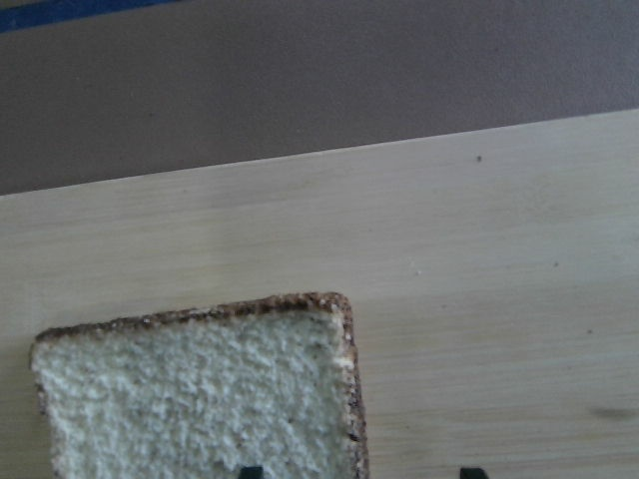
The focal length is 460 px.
how far away is the spot at 356,214 from the camera in this shot
Use cm. approximately 16 cm
What's the depth to the spot at 343,324? Use cm. approximately 15 cm
Give me the range from the camera to the spot at 404,290. Use cm. approximately 16 cm
Is the gap between the camera and the spot at 208,116 smaller than 10 cm? (Y/N) N
